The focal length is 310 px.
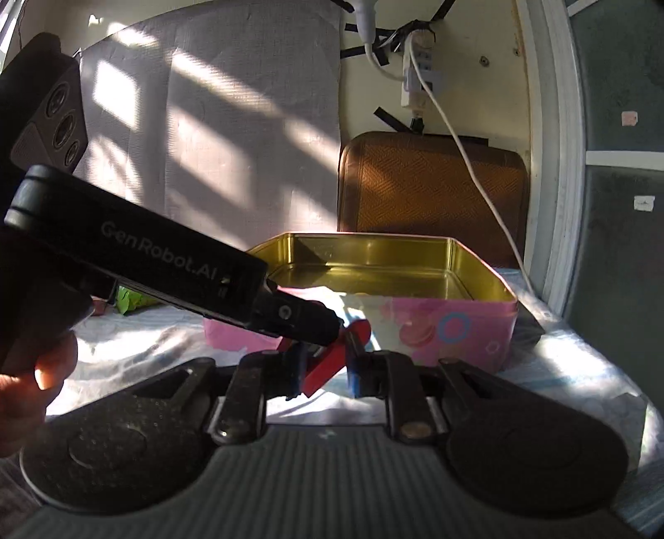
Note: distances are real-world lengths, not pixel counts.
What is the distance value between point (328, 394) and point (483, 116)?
0.535 metres

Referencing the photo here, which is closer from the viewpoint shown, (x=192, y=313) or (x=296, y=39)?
(x=192, y=313)

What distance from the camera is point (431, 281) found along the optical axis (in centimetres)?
48.3

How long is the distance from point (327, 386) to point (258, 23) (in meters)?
0.604

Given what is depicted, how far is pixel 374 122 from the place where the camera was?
19.25 inches

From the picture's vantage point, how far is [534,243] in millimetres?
485

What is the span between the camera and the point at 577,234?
0.360 meters

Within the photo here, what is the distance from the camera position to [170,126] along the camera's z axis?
1.660 ft

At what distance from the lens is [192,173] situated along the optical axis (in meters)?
0.532

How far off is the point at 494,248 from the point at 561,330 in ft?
0.832

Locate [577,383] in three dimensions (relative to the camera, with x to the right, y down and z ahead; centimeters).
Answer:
(22.3, 10.3, 19.0)

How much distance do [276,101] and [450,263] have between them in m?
0.412

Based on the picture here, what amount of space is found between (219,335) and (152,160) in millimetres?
454

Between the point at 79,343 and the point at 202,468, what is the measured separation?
317mm

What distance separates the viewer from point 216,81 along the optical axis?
47.8 cm

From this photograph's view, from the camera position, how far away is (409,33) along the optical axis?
39.6 cm

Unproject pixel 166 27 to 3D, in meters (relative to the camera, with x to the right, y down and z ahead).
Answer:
(-0.332, -0.502, 0.438)

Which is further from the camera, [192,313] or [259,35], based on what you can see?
[259,35]

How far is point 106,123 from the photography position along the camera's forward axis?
1.666ft

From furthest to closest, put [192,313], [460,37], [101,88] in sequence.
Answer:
1. [101,88]
2. [460,37]
3. [192,313]

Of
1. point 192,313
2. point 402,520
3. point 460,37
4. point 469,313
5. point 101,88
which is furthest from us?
point 101,88

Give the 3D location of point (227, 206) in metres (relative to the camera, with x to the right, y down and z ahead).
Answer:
(-0.179, -0.112, 0.546)

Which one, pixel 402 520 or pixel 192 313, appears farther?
pixel 192 313
